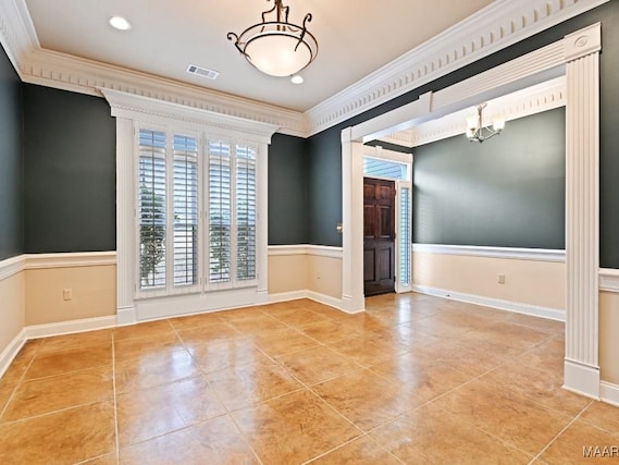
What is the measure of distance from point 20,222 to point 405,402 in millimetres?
4065

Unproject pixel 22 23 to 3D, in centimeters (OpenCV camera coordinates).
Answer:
(-258, -188, 278)

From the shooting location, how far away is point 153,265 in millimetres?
4025

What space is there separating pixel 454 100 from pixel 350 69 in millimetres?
1319

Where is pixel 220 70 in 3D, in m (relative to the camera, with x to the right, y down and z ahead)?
(-1.07, -1.95, 3.75)

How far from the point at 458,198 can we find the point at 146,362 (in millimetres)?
5039

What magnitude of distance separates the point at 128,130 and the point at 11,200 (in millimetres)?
1453

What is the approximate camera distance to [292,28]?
241cm

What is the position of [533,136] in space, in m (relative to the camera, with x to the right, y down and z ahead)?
(3.11, -1.33, 4.42)

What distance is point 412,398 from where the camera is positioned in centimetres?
225

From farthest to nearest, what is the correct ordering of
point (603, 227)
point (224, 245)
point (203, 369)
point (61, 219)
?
1. point (224, 245)
2. point (61, 219)
3. point (203, 369)
4. point (603, 227)

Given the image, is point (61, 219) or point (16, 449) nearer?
point (16, 449)

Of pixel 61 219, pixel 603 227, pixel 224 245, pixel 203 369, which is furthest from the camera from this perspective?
pixel 224 245

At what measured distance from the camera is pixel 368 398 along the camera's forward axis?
225 centimetres

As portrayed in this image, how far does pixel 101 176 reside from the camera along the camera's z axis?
3.74 metres

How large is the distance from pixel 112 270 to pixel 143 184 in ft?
3.68

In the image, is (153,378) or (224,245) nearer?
(153,378)

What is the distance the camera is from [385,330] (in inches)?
147

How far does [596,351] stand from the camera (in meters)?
2.25

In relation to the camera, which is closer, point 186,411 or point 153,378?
point 186,411

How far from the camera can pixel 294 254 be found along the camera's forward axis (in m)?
5.34

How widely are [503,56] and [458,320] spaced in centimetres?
302

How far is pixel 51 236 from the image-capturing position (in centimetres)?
348
